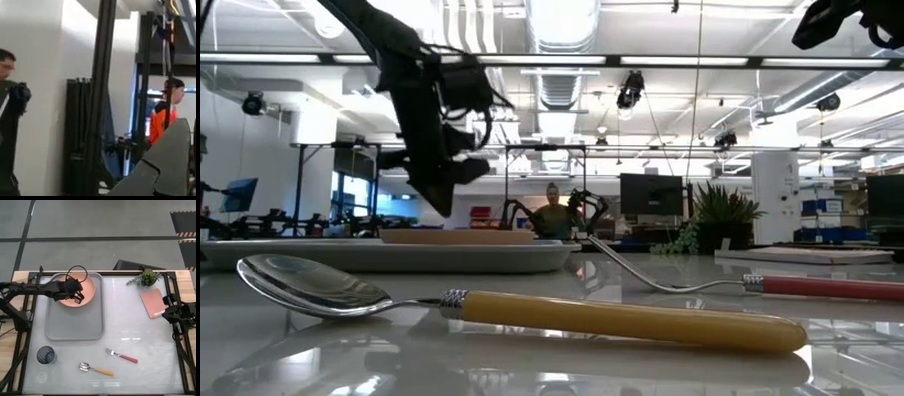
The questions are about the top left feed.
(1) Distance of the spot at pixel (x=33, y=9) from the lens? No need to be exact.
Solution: about 506cm
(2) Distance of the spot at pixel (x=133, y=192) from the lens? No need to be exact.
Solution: about 6cm
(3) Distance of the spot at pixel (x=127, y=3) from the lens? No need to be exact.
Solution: about 488cm
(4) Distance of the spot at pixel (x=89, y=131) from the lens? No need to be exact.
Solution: about 85cm
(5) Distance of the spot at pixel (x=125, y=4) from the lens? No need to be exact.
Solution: about 493cm
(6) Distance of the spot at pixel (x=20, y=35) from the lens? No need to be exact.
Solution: about 507cm
